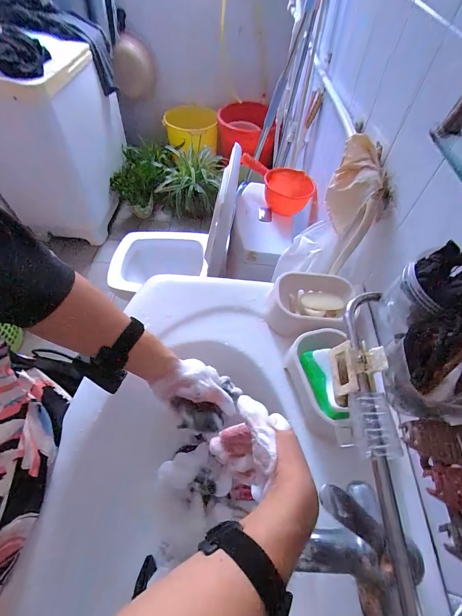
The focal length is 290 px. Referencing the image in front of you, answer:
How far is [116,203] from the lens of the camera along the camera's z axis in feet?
5.90

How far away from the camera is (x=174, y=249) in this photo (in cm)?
131.3

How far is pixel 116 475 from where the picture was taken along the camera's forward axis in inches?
19.58

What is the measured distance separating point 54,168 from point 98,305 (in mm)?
1351

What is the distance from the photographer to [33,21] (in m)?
1.27

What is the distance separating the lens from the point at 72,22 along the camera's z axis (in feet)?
4.44

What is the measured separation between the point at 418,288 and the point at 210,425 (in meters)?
0.31

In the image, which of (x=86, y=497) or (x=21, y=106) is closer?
(x=86, y=497)

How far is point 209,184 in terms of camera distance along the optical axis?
179.9 centimetres

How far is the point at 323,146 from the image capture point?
1.14 m

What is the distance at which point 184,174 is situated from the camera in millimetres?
1804

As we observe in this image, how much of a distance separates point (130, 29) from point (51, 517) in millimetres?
2443

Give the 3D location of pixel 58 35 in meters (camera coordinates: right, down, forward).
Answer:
(-0.770, -1.217, 1.288)

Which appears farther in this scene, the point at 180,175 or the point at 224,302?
the point at 180,175

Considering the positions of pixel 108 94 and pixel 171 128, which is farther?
pixel 171 128

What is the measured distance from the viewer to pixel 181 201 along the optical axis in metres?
1.86

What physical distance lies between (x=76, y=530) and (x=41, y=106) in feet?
4.64

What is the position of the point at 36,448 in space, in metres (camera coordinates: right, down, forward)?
(-0.240, 0.173, 0.356)

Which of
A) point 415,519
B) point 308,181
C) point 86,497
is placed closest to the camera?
point 415,519

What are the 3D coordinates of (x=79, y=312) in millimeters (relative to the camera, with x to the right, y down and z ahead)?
(-175, 5, 333)

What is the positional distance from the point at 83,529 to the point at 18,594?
0.300 feet

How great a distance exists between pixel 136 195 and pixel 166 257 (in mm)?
709

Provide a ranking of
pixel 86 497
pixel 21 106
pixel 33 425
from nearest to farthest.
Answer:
pixel 33 425
pixel 86 497
pixel 21 106
